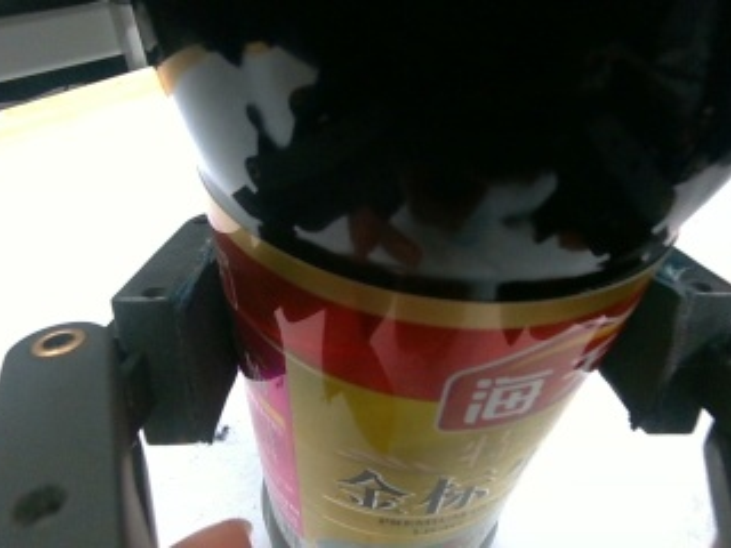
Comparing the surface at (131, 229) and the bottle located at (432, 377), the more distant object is the surface at (131, 229).
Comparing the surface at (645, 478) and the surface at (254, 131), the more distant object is the surface at (645, 478).
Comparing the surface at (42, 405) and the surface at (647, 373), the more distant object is the surface at (647, 373).
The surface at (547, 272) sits 0.053 meters from the camera.
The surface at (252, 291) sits 0.066 meters from the camera.
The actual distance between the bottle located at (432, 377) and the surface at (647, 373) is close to 0.044 meters.
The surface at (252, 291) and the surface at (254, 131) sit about 0.025 meters from each other.
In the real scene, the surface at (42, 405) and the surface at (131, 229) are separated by 0.207 meters, point to point.
